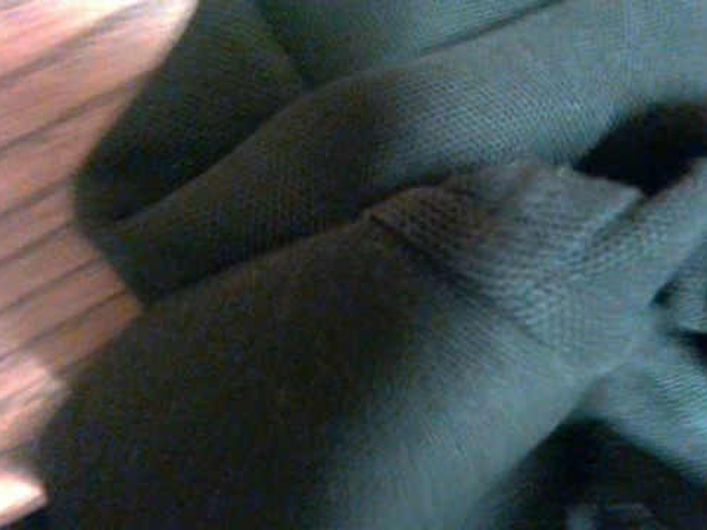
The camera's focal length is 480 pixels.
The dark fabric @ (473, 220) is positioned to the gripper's right.
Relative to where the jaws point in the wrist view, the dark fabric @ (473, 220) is five centimetres up.
